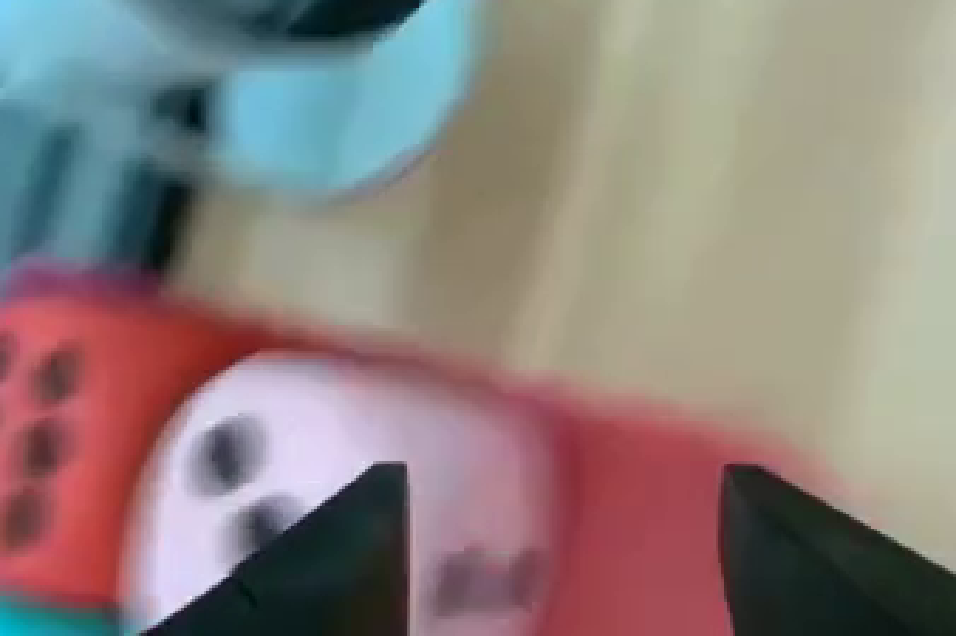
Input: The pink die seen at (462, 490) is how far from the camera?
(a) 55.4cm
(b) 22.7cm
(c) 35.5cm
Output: (b) 22.7cm
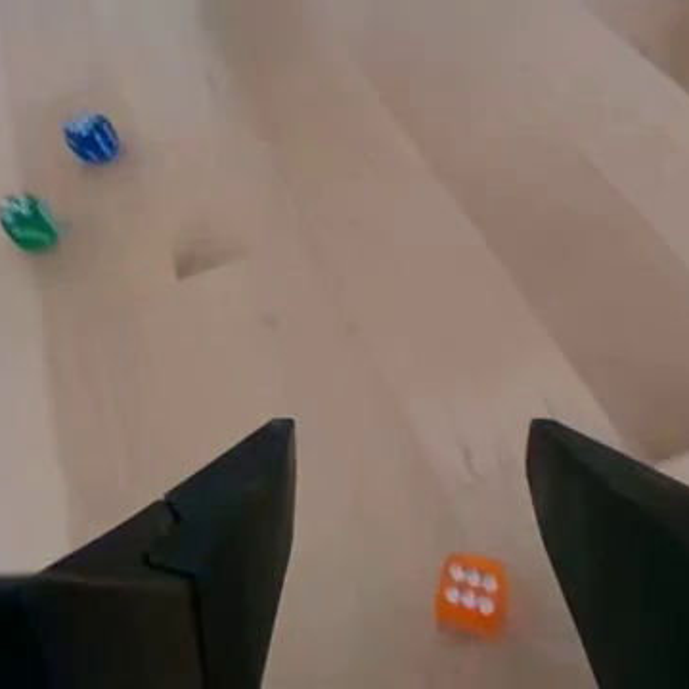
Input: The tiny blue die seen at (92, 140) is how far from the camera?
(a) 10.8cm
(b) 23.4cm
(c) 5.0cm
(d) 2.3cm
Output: (b) 23.4cm
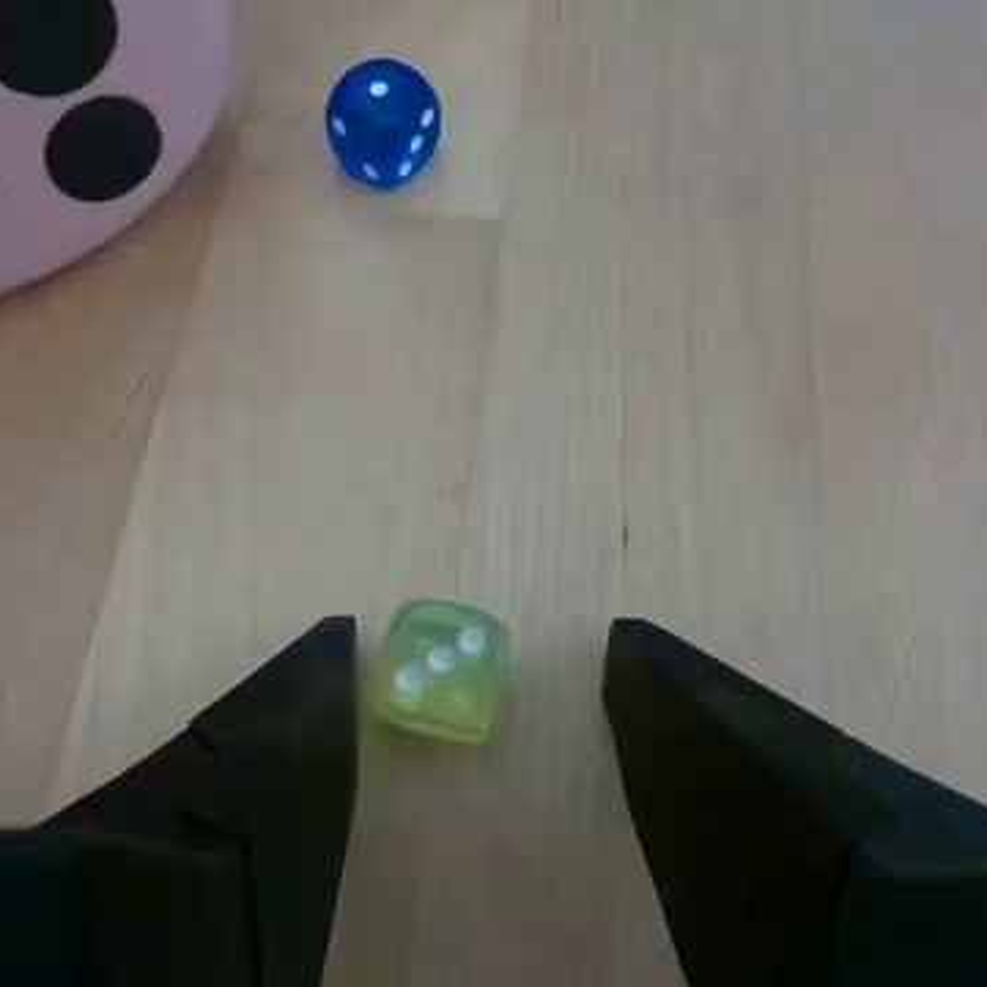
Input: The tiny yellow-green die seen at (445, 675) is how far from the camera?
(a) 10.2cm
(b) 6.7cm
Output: (a) 10.2cm
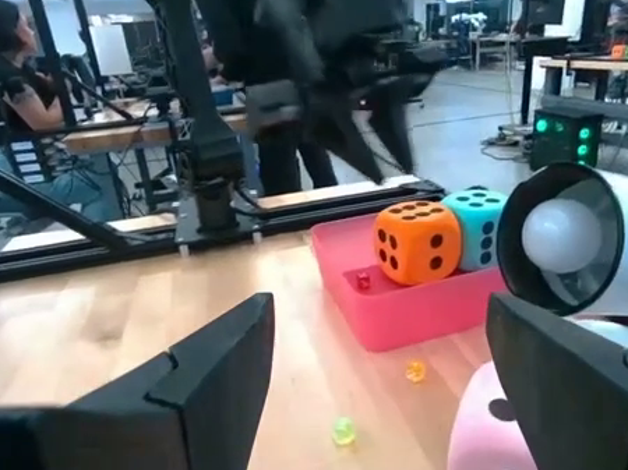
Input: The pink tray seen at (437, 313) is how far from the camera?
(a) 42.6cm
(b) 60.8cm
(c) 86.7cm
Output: (a) 42.6cm
